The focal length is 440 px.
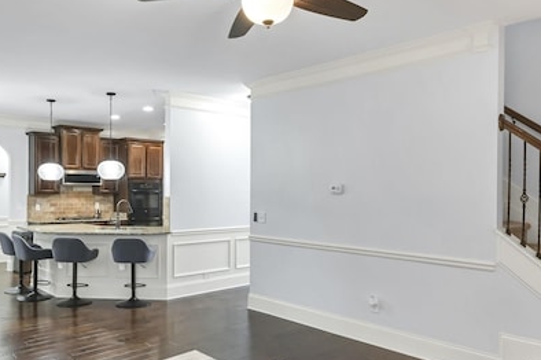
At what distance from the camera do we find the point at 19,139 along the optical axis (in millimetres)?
7537

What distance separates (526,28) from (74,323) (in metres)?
5.39

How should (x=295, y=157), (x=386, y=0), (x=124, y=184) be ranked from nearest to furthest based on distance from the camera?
(x=386, y=0) → (x=295, y=157) → (x=124, y=184)

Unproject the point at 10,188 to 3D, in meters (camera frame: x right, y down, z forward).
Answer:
(-4.68, 0.15, 7.45)

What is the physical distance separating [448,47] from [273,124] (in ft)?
6.47

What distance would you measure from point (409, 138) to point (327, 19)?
132 cm

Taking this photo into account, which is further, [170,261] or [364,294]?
[170,261]

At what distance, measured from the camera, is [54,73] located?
4761mm

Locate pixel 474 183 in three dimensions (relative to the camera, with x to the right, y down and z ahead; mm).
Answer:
(1604, 45, 3800)

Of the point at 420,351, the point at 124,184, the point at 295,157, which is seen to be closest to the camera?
the point at 420,351

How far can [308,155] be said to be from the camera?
4934 millimetres

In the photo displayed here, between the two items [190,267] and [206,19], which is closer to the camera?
[206,19]

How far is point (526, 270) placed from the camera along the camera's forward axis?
3.54 m

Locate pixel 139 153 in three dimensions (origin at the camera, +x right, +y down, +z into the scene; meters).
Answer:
(-2.71, -0.55, 8.91)

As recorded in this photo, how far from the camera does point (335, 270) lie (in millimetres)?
4648

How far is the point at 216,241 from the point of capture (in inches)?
249

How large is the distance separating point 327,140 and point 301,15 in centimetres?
158

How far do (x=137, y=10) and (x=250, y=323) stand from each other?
3.29 metres

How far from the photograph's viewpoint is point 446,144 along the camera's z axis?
3.95m

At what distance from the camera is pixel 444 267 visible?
12.9 feet

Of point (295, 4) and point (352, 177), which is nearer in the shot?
point (295, 4)

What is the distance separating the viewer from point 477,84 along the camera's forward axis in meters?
3.82

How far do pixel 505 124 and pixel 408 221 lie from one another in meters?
1.07
